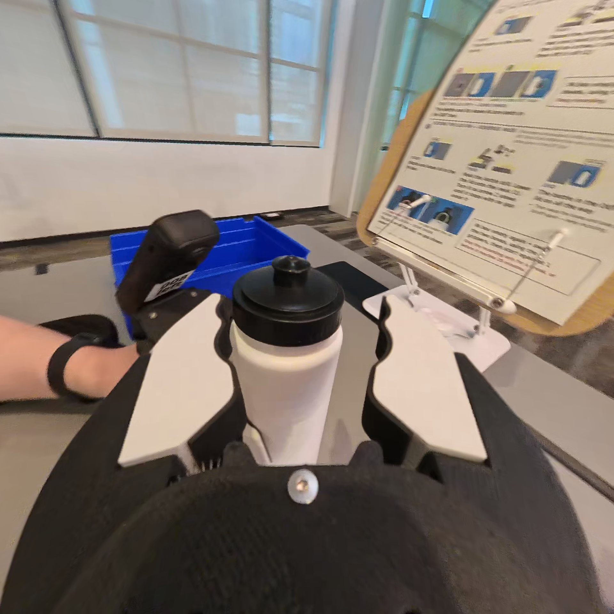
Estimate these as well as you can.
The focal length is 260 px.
**Let me know the depth of pixel column 197, row 130.
A. 244 cm
B. 171 cm**
A

**Less than 200 cm between the lens and pixel column 314, row 122?
A. No
B. Yes**
A

**Pixel column 361, row 57 is how far from the camera?
A. 1260 cm
B. 268 cm
C. 581 cm**
B

**I'd like the distance from the camera to pixel column 323, row 225.
A. 589 cm
B. 311 cm**
B

